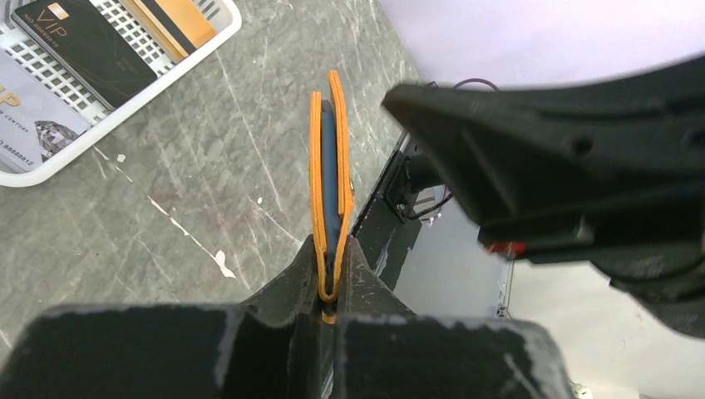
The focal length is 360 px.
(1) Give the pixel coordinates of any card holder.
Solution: <316, 183>
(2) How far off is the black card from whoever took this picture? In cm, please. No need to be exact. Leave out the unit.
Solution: 28
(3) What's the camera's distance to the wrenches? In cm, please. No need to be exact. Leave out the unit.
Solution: not in frame
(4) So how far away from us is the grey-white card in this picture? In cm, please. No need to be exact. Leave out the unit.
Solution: 25
